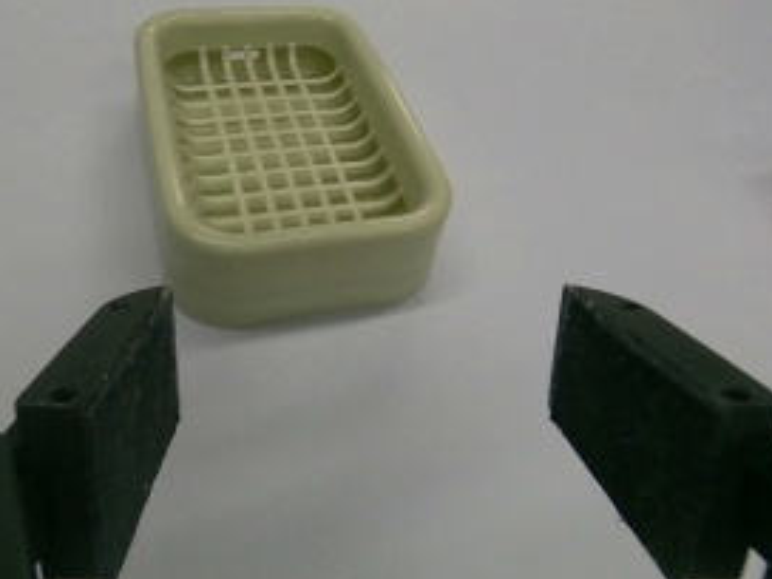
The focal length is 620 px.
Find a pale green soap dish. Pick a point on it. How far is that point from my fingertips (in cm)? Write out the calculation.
Where the fingertips would meet: at (353, 333), depth ≈ 11.4 cm
Pale green soap dish: at (302, 194), depth ≈ 19.9 cm
Ahead = object depth - fingertip depth = 19.9 - 11.4 = 8.5 cm
Right of the fingertips ≈ -0.9 cm
Down from the fingertips ≈ -3.9 cm
Total distance = sqrt(ahead^2 + right^2 + down^2) = sqrt(8.5^2 + (-0.9)^2 + (-3.9)^2) = 9.4 cm
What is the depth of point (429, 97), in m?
0.266
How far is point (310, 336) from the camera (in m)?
0.184
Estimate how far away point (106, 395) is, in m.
0.072
